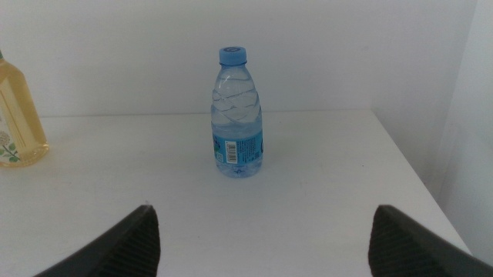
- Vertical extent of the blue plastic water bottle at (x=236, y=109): 17 centimetres
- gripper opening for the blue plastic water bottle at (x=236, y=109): 6 centimetres
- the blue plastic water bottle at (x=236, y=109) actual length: 16 centimetres
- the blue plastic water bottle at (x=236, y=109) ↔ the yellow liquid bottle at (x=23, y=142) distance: 32 centimetres
